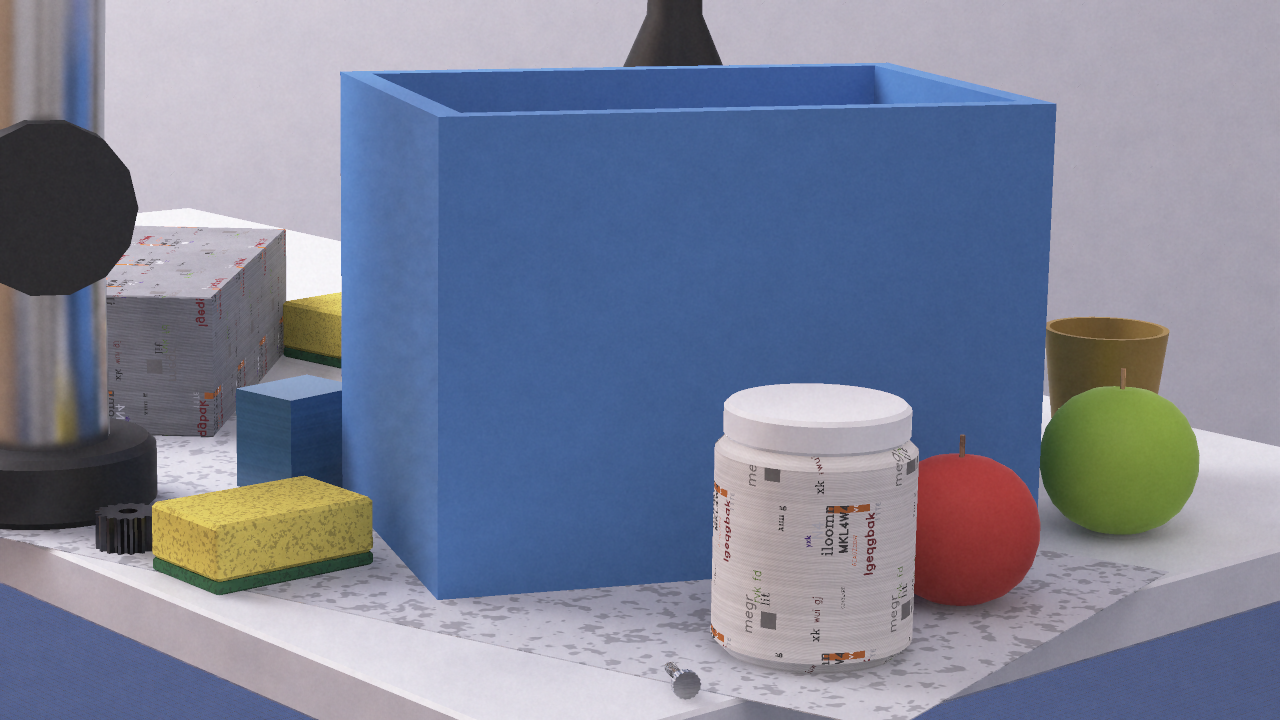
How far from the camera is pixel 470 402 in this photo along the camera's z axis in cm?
125.6

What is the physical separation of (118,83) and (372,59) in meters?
0.332

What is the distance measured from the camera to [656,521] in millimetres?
1297

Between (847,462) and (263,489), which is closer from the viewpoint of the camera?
(847,462)

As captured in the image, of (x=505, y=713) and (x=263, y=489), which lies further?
(x=263, y=489)

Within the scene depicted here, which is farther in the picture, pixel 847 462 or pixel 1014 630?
pixel 1014 630

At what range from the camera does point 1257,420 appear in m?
4.026

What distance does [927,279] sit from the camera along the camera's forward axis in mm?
1316

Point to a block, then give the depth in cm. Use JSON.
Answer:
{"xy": [289, 430], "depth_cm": 143.6}

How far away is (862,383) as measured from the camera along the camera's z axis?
131.6 centimetres

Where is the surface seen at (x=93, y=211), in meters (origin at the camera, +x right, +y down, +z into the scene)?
(-0.266, -0.072, 1.360)

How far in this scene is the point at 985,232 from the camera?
1321 mm

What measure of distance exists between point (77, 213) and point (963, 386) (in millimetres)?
436

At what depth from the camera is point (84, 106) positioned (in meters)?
1.369

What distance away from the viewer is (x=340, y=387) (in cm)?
146.6

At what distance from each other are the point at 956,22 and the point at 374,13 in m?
0.796

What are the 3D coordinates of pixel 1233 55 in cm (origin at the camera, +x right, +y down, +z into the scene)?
(82.9, -42.5, 390.9)

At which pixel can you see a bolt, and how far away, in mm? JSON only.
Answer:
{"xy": [683, 681], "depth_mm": 1135}

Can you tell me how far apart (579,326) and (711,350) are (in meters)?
0.065
